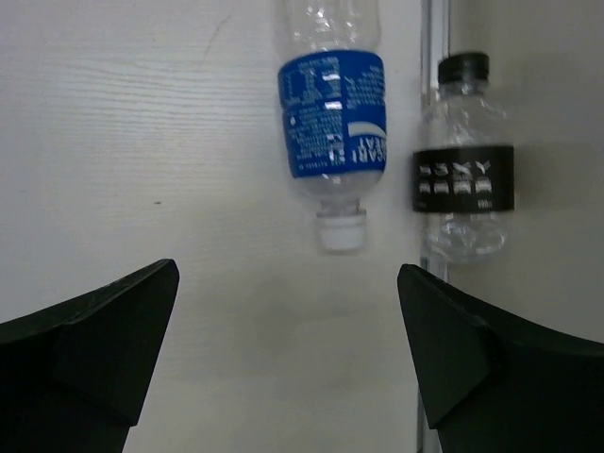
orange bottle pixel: can't see any orange bottle
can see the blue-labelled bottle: yes
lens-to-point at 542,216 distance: 22.1 centimeters
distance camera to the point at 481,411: 8.1 centimeters
